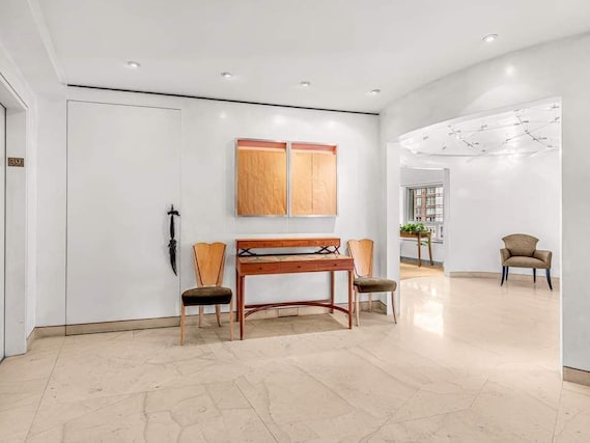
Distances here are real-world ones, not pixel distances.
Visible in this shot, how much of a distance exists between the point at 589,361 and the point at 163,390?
3247 millimetres

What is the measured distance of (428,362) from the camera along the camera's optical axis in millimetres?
3447

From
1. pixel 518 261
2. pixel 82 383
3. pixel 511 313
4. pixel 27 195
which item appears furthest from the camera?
pixel 518 261

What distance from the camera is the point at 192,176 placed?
4.71 meters

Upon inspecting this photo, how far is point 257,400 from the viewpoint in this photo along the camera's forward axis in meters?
2.78

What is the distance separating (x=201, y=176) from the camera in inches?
187

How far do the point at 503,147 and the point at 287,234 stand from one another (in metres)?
4.89

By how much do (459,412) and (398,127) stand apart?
3321 mm

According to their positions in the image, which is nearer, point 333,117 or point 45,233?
point 45,233

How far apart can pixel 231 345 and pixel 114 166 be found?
2378mm

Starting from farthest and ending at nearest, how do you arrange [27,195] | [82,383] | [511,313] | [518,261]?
[518,261] > [511,313] > [27,195] > [82,383]

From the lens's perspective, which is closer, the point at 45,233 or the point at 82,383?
the point at 82,383

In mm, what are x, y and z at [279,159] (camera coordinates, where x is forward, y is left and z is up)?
(4960, 193, 783)

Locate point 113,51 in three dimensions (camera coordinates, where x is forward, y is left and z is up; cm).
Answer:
(352, 160, 150)

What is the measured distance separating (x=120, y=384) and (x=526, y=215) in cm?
764

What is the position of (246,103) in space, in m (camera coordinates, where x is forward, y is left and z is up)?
(4.91, 0.60, 1.47)

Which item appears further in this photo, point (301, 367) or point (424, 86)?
point (424, 86)

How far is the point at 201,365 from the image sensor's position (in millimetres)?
3456

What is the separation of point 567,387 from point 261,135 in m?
3.98

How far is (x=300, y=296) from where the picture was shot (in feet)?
16.8

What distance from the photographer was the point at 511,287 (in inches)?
273

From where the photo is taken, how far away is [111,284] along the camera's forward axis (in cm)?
447

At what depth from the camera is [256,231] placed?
493cm
